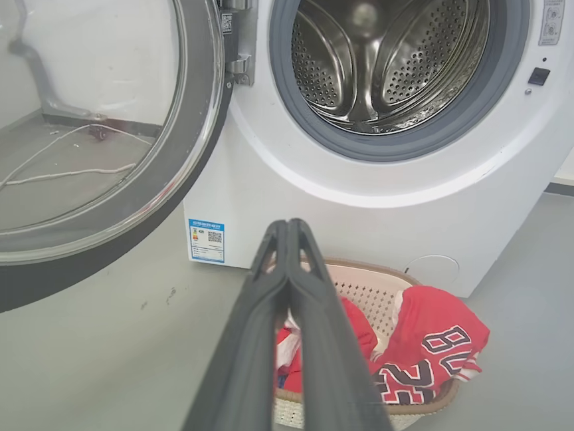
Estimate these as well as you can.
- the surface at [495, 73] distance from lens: 431 mm
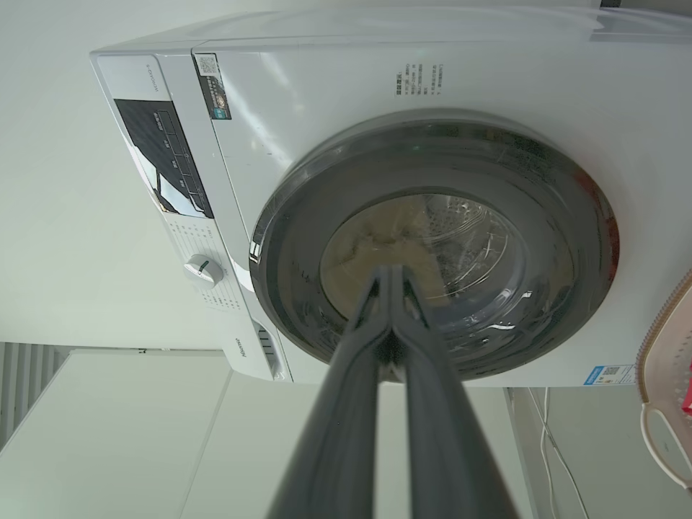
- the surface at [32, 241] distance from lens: 1361 mm
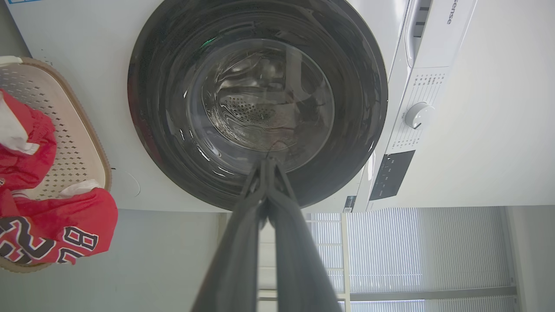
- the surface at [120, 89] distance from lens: 425 mm
